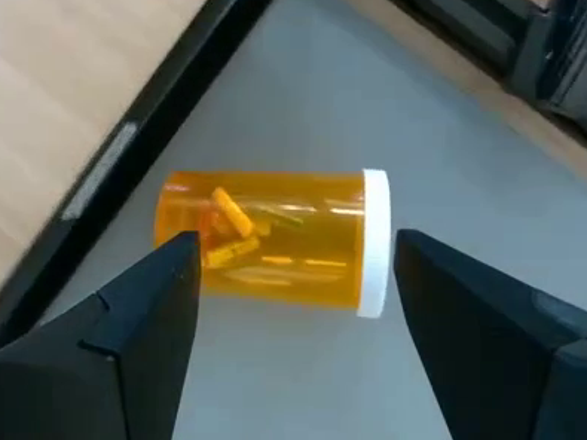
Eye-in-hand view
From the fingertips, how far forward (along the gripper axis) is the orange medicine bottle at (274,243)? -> 20 mm
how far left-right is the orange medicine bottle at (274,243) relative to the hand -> Left 8 mm
